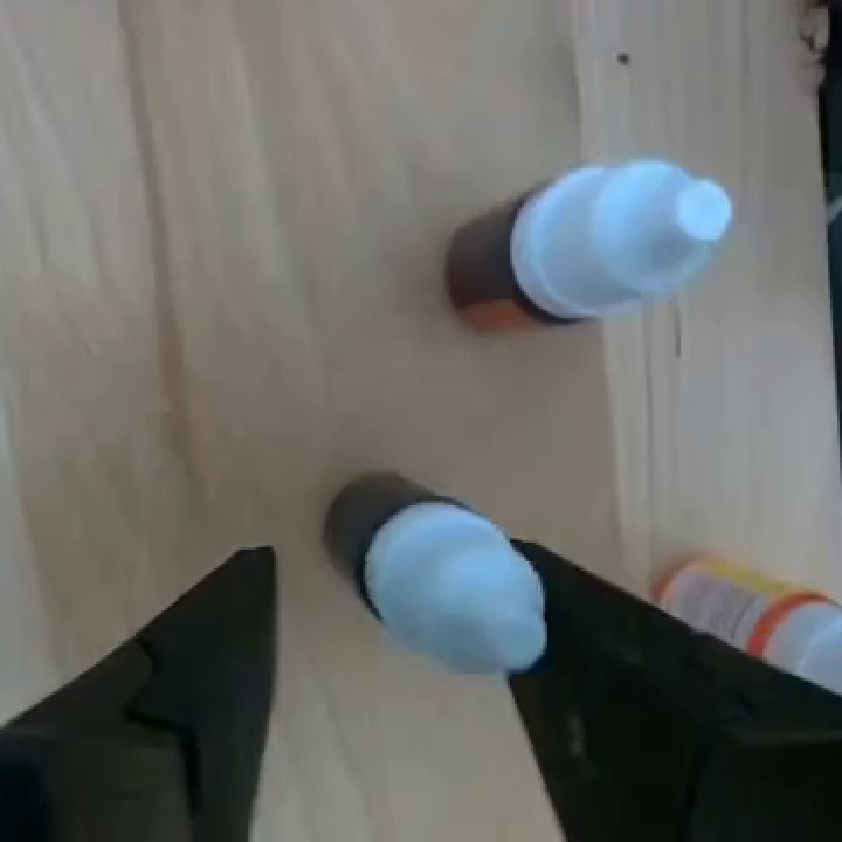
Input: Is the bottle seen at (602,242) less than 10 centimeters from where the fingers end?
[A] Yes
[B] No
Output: A
